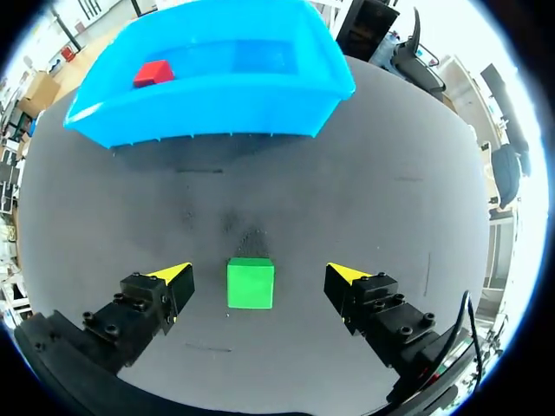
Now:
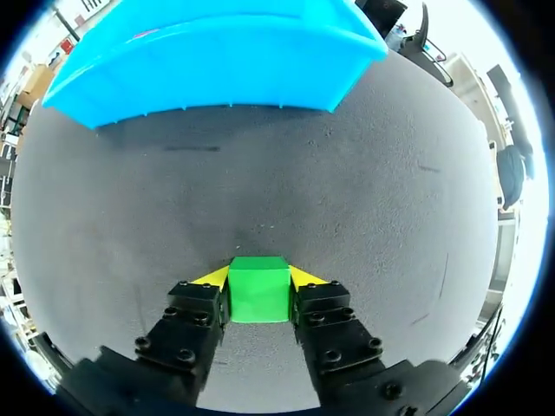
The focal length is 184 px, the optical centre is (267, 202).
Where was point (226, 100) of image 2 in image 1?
[227, 130]
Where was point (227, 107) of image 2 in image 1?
[228, 135]
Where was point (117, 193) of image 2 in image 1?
[135, 206]
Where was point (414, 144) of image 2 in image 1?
[395, 157]
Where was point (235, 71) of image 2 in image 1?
[233, 107]
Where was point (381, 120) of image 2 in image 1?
[361, 139]
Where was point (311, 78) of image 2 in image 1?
[295, 110]
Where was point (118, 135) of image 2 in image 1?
[133, 156]
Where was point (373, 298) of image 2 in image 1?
hidden
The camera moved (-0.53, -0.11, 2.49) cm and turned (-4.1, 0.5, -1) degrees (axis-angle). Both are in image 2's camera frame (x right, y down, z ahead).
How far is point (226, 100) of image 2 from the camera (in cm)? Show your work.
Match in image 1: (227, 130)
Lens distortion: too large to triangulate
Depth ≈ 10.4 cm
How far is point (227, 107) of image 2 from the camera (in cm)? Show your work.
Match in image 1: (228, 135)
Lens distortion: too large to triangulate
Depth ≈ 10.7 cm
